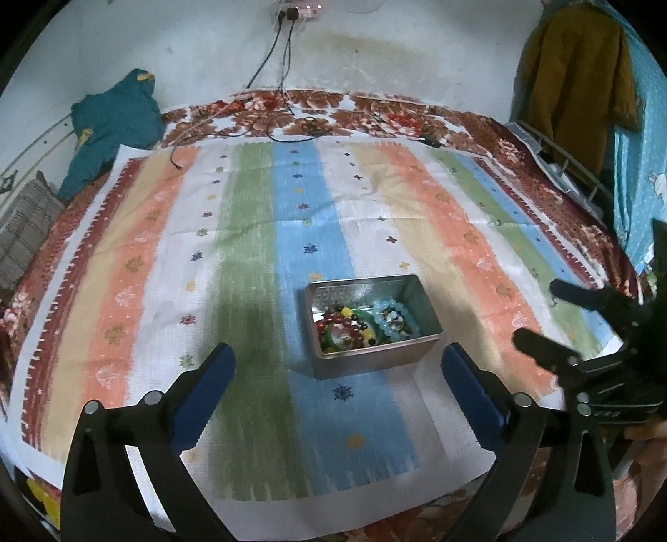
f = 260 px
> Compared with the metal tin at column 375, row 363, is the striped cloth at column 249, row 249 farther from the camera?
yes
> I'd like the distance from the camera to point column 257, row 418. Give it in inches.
9.3
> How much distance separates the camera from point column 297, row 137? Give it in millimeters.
700
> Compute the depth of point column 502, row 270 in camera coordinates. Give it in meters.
0.440
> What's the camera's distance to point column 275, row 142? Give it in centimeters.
65.8
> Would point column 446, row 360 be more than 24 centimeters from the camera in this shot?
no
